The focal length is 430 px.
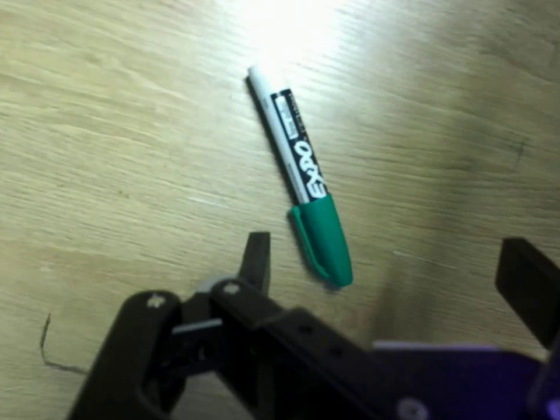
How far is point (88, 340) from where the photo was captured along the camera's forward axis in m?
0.236

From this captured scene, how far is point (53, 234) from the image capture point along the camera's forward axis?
230 millimetres

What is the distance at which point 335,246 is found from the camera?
0.231 m

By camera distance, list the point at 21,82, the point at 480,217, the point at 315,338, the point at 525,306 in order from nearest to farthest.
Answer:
the point at 315,338, the point at 525,306, the point at 21,82, the point at 480,217

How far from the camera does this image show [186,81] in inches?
9.07

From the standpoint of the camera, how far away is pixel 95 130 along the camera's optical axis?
228 millimetres

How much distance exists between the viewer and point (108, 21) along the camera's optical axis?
0.227 m

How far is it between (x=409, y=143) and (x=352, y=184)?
0.136 feet

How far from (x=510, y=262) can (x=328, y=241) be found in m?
0.098

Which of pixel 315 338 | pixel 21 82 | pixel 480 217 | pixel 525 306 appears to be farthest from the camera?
pixel 480 217

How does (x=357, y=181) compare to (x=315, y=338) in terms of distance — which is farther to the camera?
(x=357, y=181)

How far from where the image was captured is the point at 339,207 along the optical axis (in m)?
0.247

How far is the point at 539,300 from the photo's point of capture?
13.0 centimetres

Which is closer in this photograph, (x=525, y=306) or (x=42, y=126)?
(x=525, y=306)

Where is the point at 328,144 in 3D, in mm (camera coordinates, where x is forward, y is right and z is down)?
(243, 28, -37)

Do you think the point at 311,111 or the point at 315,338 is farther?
the point at 311,111

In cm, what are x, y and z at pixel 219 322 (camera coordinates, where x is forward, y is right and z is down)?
(11.2, -1.6, 2.9)

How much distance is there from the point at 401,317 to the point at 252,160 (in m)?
0.129

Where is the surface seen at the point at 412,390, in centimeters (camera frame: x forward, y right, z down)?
(7.2, 2.3, 3.1)

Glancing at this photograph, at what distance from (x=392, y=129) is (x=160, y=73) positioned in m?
0.133

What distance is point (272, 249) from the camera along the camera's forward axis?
0.245 m

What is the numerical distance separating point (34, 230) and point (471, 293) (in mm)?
252

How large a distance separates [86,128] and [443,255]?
0.704 ft
